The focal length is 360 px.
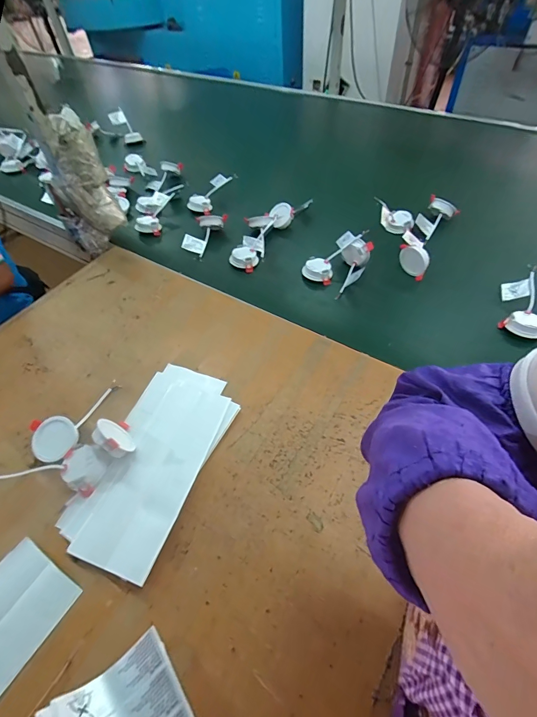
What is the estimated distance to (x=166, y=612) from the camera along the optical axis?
18.39 inches

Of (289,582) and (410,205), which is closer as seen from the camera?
(289,582)

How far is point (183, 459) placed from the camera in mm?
577

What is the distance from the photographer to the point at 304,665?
42.7 centimetres

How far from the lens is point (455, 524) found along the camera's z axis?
0.116m

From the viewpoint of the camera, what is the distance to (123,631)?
0.455 meters

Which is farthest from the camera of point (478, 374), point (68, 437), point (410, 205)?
point (410, 205)

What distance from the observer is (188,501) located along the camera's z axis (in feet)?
1.793

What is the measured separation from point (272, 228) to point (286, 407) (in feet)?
1.779

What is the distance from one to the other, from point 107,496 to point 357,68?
108.57 inches

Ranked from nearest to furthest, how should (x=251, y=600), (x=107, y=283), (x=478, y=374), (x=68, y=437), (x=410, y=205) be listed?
(x=478, y=374)
(x=251, y=600)
(x=68, y=437)
(x=107, y=283)
(x=410, y=205)

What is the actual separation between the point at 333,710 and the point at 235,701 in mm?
109

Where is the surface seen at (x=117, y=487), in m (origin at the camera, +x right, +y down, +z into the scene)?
(-0.232, 0.198, 0.559)

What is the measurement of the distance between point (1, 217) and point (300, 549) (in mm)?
1403

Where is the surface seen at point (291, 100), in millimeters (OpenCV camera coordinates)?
(122, -1363, 1920)

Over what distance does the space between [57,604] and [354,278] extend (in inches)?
31.00

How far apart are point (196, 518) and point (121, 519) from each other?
108 mm

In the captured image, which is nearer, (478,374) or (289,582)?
(478,374)

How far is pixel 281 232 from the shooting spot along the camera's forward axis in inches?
39.77

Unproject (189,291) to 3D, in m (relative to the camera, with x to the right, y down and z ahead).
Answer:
(-0.181, -0.153, 0.830)

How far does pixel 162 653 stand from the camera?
42.6cm

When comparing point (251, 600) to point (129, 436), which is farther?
point (129, 436)

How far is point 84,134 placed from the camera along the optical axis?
2.631 ft
